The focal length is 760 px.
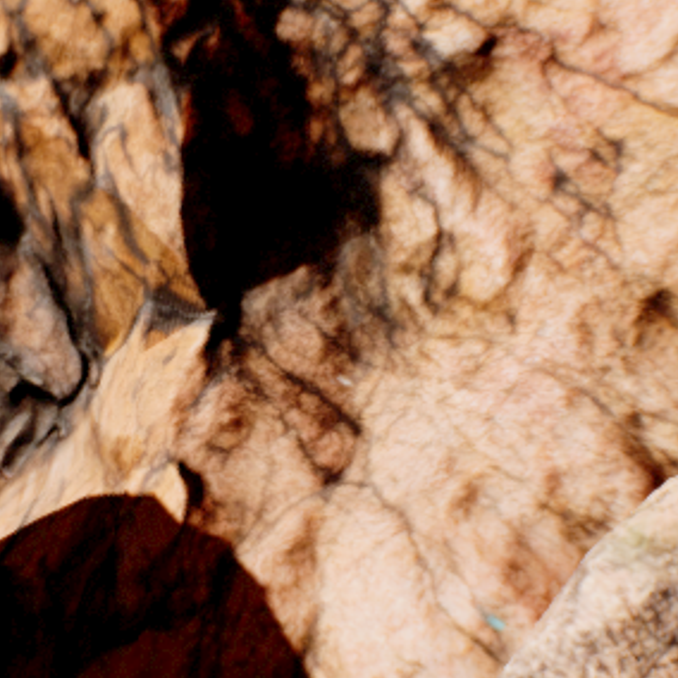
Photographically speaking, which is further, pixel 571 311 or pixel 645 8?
pixel 645 8

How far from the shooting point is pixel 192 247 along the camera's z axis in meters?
11.2

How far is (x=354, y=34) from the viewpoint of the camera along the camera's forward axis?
11.5 meters

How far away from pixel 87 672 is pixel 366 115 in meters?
8.38

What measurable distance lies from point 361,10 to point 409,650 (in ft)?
29.3

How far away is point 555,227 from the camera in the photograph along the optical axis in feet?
33.4

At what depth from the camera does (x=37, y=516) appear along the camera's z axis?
10.9m

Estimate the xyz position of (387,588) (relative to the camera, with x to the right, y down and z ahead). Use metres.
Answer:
(0.46, 2.51, 7.60)

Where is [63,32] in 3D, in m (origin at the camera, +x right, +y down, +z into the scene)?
(-4.21, -4.61, 11.45)

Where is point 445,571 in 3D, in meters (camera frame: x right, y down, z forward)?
(1.01, 2.32, 7.58)

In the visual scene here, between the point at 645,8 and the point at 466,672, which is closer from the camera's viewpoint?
the point at 466,672

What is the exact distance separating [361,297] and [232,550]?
15.3 ft

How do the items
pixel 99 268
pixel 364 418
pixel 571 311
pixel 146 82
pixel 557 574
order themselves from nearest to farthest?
pixel 557 574
pixel 571 311
pixel 364 418
pixel 146 82
pixel 99 268

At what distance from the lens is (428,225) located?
11362 mm

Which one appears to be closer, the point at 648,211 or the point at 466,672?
the point at 466,672

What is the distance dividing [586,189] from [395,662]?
250 inches

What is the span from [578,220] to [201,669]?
22.9 feet

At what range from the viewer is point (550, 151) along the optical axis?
35.0 feet

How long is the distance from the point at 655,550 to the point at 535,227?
551cm

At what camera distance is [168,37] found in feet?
35.6

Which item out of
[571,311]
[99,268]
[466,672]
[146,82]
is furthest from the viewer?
[99,268]

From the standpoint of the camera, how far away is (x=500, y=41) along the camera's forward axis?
11.2 meters

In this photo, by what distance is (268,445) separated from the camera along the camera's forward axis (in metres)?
9.53
